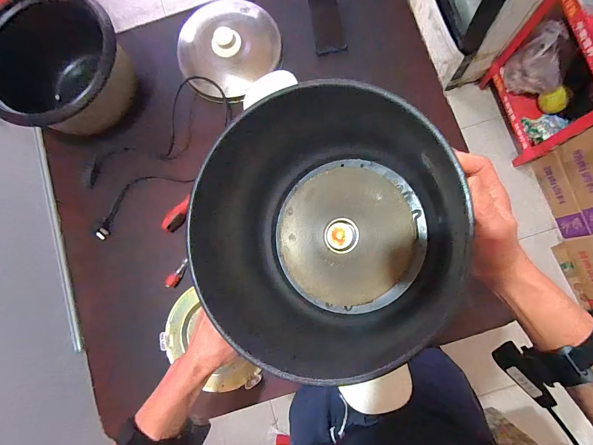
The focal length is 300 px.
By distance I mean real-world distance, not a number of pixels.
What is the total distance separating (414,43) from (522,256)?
23.78 inches

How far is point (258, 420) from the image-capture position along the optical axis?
1.408m

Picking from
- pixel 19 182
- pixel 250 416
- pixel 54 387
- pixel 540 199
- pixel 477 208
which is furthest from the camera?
pixel 250 416

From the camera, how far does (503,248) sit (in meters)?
0.279

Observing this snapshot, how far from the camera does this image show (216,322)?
323 mm

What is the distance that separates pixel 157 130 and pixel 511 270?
2.326ft

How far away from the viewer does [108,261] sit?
2.401 feet

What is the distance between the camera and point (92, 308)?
710 millimetres

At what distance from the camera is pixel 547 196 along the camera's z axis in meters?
1.225

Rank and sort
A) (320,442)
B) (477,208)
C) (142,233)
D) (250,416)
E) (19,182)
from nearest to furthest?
(477,208)
(320,442)
(142,233)
(19,182)
(250,416)

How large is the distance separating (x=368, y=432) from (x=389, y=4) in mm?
883

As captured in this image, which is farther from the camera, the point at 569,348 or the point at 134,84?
the point at 134,84

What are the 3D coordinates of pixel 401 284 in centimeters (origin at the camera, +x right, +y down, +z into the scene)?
(14.5, 8.6, 39.6)

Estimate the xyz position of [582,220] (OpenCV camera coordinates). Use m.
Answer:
(1.130, -0.005, 1.103)

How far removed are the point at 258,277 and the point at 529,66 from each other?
1346 millimetres

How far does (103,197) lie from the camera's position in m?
0.732

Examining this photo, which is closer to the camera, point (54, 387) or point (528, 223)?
point (54, 387)

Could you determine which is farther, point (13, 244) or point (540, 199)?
point (540, 199)

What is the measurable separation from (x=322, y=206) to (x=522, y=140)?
1235 mm

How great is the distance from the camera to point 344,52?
719 millimetres

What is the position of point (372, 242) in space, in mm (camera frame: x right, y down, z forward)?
(102, 27, 391)

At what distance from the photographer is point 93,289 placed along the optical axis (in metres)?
0.714

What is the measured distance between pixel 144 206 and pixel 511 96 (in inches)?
56.13
